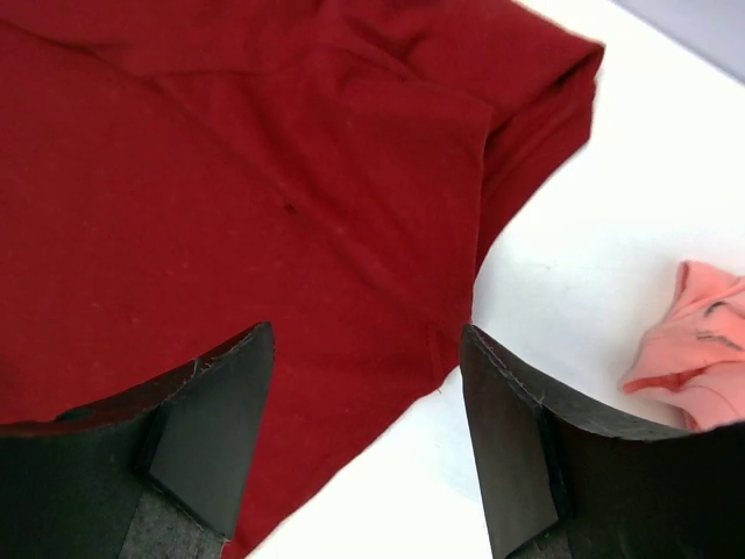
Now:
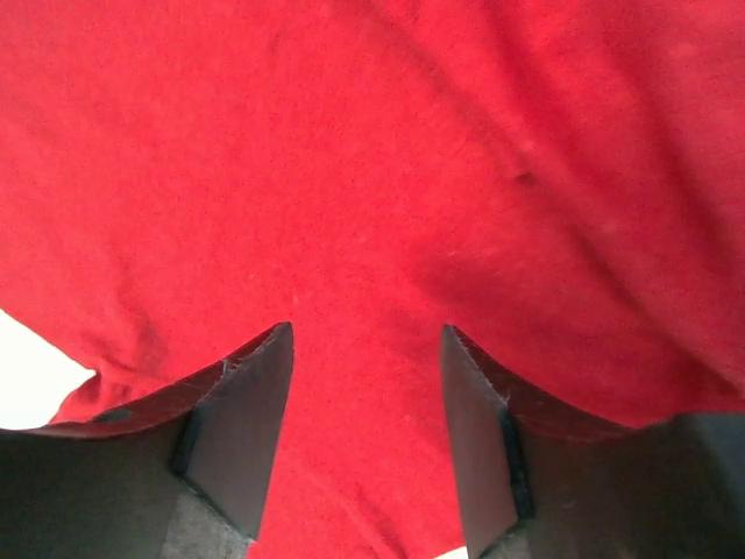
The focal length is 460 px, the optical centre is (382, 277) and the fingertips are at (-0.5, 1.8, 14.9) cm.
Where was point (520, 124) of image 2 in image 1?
[276, 171]
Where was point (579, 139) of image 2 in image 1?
[316, 180]
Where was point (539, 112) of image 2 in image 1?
[288, 164]
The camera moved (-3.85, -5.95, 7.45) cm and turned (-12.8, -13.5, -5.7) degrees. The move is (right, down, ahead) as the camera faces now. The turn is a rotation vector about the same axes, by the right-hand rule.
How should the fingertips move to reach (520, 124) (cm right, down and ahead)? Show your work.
In image 1: (276, 171)
Lens distortion: small
Corrected for the turn = (276, 171) rotated by (12.8, 13.5, 5.7) degrees = (399, 53)
Disparity in x = 399 − 520 = -121 px
Pixels from centre = 399 − 382 = 17 px
Depth = (focal length × move right − pixels from centre × move ahead) ÷ disparity = (460 × (-3.85) − 17 × 7.45) ÷ (-121) = (-1771 − 126.65) ÷ (-121) = -1897.65 ÷ (-121) = 15.7 cm
Right of the camera = (x − centre x) × depth ÷ focal length = (520 − 382) × 15.7 ÷ 460 = 4.7 cm
Down from the camera = (y − centre y) × depth ÷ focal length = (124 − 277) × 15.7 ÷ 460 = -5.2 cm
From the fingertips = (right, down, depth) − fingertips = (4.7, -5.2, 15.7) − (-0.5, 1.8, 14.9) = (5.2, -7.0, 0.8) cm
Would closing now pinch that exact spot? no
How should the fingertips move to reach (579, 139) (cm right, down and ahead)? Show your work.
In image 1: (316, 180)
Lens distortion: small
Corrected for the turn = (316, 180) rotated by (12.8, 13.5, 5.7) degrees = (441, 65)
Disparity in x = 441 − 579 = -138 px
Pixels from centre = 441 − 382 = 59 px
Depth = (focal length × move right − pixels from centre × move ahead) ÷ disparity = (460 × (-3.85) − 59 × 7.45) ÷ (-138) = (-1771 − 439.55) ÷ (-138) = -2210.55 ÷ (-138) = 16.0 cm
Right of the camera = (x − centre x) × depth ÷ focal length = (579 − 382) × 16.0 ÷ 460 = 6.9 cm
Down from the camera = (y − centre y) × depth ÷ focal length = (139 − 277) × 16.0 ÷ 460 = -4.8 cm
From the fingertips = (right, down, depth) − fingertips = (6.9, -4.8, 16.0) − (-0.5, 1.8, 14.9) = (7.4, -6.6, 1.1) cm
Would closing now pinch that exact spot? no
